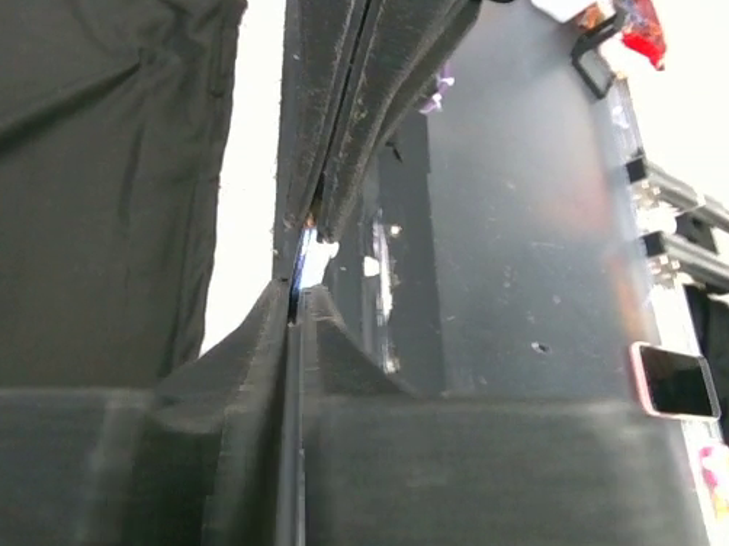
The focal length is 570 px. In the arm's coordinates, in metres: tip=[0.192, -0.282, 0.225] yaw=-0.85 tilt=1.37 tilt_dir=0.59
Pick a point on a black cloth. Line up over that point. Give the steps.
Black cloth: at (44, 71)
Where the gripper would land: (101, 402)
Offset right in the image ≈ -0.068 m
Offset up in the image ≈ 0.190 m
Image right, in the arm's axes = (cos(yaw), sin(yaw)) = (cos(-0.85), sin(-0.85)) = (0.660, -0.751)
Image up, in the arm's axes = (-sin(yaw), cos(yaw)) = (0.751, 0.660)
Move = offset right × image right + offset up × image up = -0.068 × (0.660, -0.751) + 0.190 × (0.751, 0.660) = (0.098, 0.176) m
Goal = tip + move = (0.192, -0.282) + (0.098, 0.176) = (0.290, -0.106) m
Length of the move = √(0.098² + 0.176²) = 0.201 m
Lined up already (within 0.02 m)? 0.201 ≥ 0.02, so no
